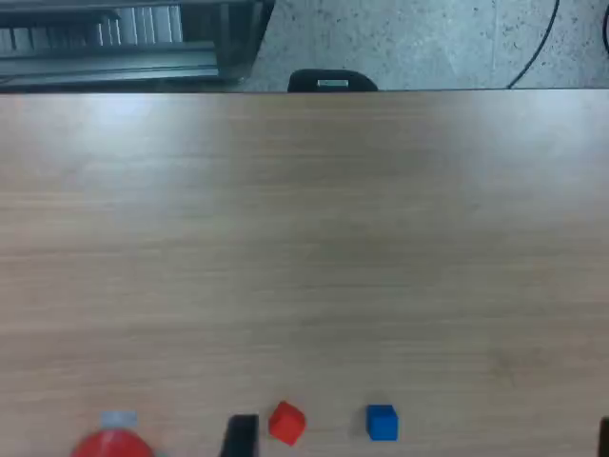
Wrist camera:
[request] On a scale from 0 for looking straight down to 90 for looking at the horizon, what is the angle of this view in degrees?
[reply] approximately 11°
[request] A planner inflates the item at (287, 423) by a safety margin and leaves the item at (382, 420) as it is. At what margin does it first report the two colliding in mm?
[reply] approximately 63 millimeters
